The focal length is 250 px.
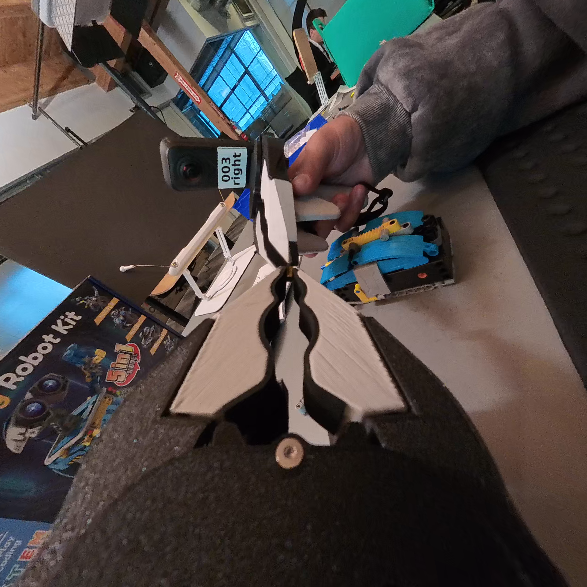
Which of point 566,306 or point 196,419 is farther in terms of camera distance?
point 566,306

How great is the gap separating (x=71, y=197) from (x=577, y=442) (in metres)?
0.712

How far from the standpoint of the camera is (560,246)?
0.154 meters

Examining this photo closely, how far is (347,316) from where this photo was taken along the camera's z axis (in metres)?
0.096

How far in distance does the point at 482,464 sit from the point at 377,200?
25.1 cm

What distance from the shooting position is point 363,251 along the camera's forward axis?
0.222 m

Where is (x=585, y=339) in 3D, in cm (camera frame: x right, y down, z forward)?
(14.8, 2.3, 12.5)

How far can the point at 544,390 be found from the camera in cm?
13.4

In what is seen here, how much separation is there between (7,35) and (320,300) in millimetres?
5335

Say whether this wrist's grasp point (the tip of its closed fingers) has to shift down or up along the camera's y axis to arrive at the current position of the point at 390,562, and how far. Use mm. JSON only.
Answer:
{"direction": "down", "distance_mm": 56}

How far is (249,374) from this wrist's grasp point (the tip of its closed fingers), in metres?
0.089

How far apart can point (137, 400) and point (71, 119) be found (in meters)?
5.346

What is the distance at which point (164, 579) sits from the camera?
3.7 centimetres

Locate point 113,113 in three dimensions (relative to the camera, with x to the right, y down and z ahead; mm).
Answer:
(-2938, -2928, 4015)

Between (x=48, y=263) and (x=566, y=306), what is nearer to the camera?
(x=566, y=306)

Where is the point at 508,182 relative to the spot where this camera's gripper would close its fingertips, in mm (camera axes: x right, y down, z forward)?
(186, -82, 61)

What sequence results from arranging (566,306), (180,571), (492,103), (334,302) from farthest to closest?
(492,103) > (566,306) > (334,302) > (180,571)

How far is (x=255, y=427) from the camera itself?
0.827 feet

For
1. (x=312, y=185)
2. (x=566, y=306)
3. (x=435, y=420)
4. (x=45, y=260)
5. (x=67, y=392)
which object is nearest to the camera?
(x=435, y=420)

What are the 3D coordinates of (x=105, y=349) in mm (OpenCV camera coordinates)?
(-268, 79, 351)

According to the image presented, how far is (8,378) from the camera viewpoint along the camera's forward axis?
274mm

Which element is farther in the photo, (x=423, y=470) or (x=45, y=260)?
(x=45, y=260)

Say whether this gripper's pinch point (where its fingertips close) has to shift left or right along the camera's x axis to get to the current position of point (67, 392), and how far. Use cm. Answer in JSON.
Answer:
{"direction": "left", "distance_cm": 28.2}

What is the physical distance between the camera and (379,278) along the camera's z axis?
221 mm

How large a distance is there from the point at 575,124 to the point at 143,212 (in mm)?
627

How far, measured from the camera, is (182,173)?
227 millimetres

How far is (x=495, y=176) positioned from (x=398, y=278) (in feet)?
0.443
